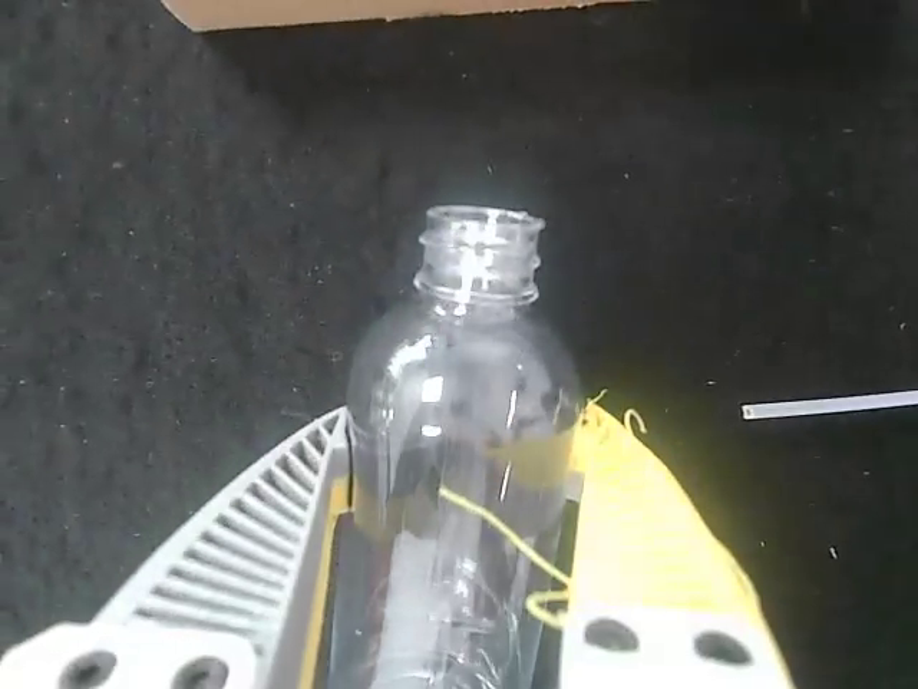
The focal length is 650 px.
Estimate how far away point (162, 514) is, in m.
0.182
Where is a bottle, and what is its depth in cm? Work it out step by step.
Pixel: (409, 566)
Endpoints: (351, 444), (568, 459)
Apparent span = √((568 − 351)² + (459 − 444)²) = 218 px
Physical span ≈ 3.8 cm
Distance = focal length × physical span / apparent span = 650 × 3.8 / 218 = 11.3 cm
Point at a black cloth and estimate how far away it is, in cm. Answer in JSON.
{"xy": [215, 200], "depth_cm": 17.9}
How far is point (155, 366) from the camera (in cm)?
18.1
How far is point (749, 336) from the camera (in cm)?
17.2
